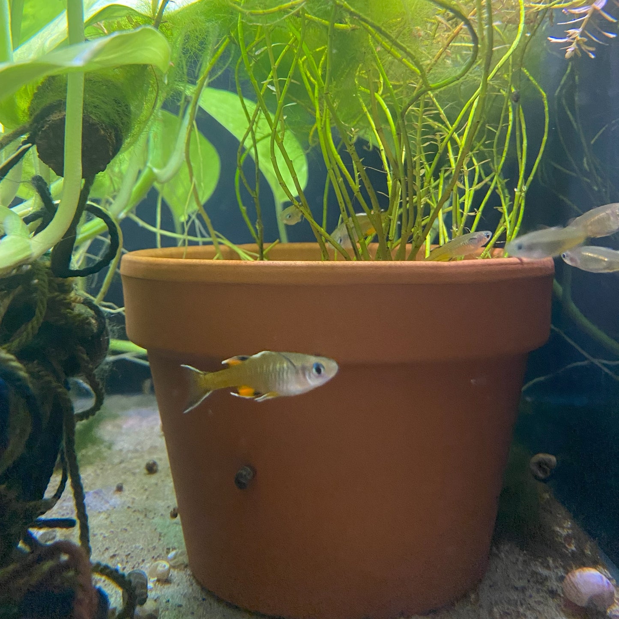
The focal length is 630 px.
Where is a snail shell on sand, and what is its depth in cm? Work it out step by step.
Pixel: (588, 588)
Opposite edges: (564, 579), (614, 599)
Size in pixels = √((614 − 564)² + (599 − 579)²) = 54 px
True size ≈ 1.4 cm
Distance from the camera = focal length × true size / size in pixels = 630 × 1.4 / 54 = 16.3 cm
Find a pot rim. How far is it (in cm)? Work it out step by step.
Pixel: (315, 267)
Opposite edges: (121, 264), (551, 273)
Size in pixels = √((551 − 121)² + (273 − 264)²) = 430 px
True size ≈ 9.9 cm
Distance from the camera = focal length × true size / size in pixels = 630 × 9.9 / 430 = 14.5 cm
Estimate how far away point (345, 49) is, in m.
0.176
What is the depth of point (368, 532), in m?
0.155
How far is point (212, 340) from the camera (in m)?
0.148
